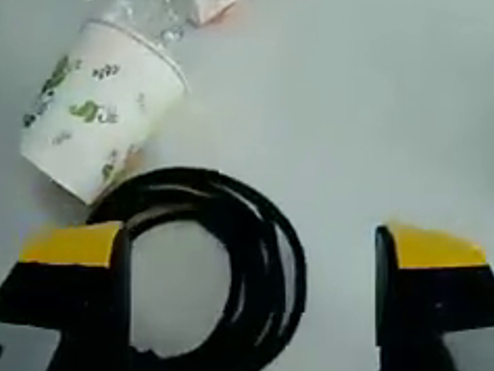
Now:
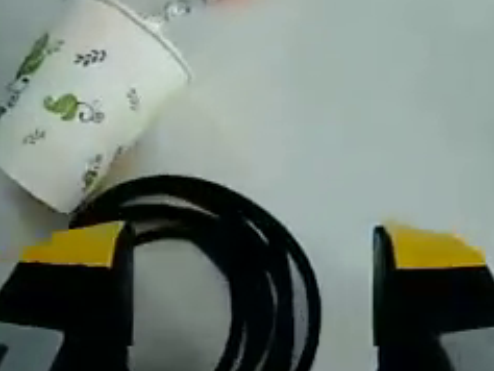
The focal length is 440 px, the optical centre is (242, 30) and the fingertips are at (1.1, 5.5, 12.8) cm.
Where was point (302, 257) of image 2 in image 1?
[290, 229]
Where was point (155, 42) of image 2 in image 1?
[158, 58]
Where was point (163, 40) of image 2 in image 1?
[165, 57]
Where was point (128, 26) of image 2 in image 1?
[135, 46]
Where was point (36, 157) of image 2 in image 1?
[63, 154]
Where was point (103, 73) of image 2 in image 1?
[116, 84]
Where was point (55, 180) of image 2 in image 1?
[79, 173]
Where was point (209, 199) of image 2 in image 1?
[208, 184]
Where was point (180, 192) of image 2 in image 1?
[182, 181]
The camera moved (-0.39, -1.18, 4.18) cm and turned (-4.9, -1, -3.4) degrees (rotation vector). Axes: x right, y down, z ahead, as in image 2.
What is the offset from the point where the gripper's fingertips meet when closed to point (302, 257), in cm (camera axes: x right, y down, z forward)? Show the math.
In image 1: (290, 229)
Lens distortion: too large to triangulate
Depth by eye ≈ 14.3 cm
Right of the camera ≈ 2.2 cm
Down from the camera ≈ 8.2 cm
From the fingertips = (right, down, depth) - fingertips = (2.2, 8.2, 14.3) - (1.1, 5.5, 12.8) = (1.1, 2.7, 1.5) cm
Is that point where the fingertips would close? no
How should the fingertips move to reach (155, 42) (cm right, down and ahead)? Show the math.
In image 1: (158, 58)
Lens distortion: small
With the camera's turn undone = (158, 58) rotated by (4.9, 1, 3.4) degrees = (166, 16)
Shift in y = 16 - 42 = -26 px
Pixels from centre = 16 - 30 = -14 px
Depth = (focal length * move down - pixels from centre * move ahead) / shift = (440 * (-1.18) - (-14) * 4.18) / (-26) = (-519.2 - (-58.52)) / (-26) = -460.68 / (-26) = 17.7 cm
Right of the camera = (x - centre x) * depth / focal length = (155 - 242) * 17.7 / 440 = -3.5 cm
Down from the camera = (y - centre y) * depth / focal length = (42 - 30) * 17.7 / 440 = 0.5 cm
From the fingertips = (right, down, depth) - fingertips = (-3.5, 0.5, 17.7) - (1.1, 5.5, 12.8) = (-4.6, -5.0, 4.9) cm
Is that point where the fingertips would close? no
